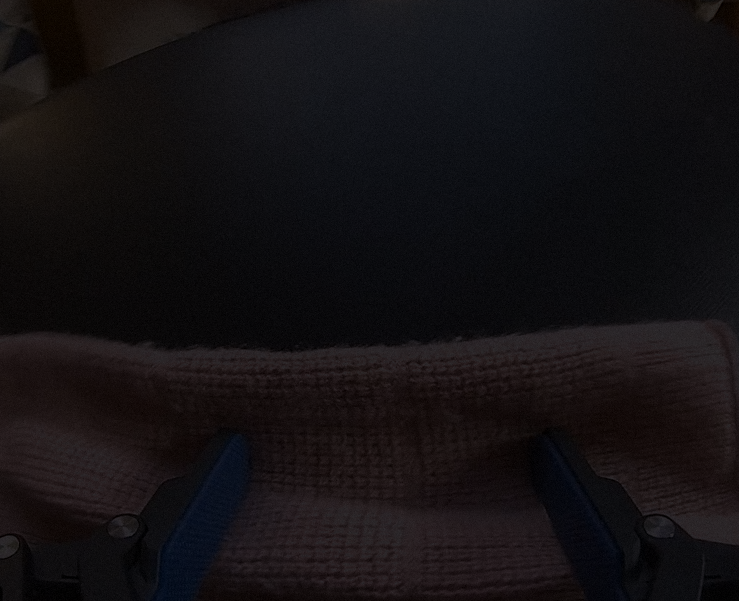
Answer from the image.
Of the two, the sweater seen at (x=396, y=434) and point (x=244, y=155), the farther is point (x=244, y=155).
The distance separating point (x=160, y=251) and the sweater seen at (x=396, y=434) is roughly 5.2 inches.
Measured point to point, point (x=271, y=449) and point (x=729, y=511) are 5.8 inches apart.
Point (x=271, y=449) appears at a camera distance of 4.6 inches.
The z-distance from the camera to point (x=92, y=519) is 4.0 inches.
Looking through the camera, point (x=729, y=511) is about 3.9 inches away.
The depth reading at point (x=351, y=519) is 4.2 inches.
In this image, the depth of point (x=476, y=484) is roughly 4.4 inches.
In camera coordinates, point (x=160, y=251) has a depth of 7.2 inches.
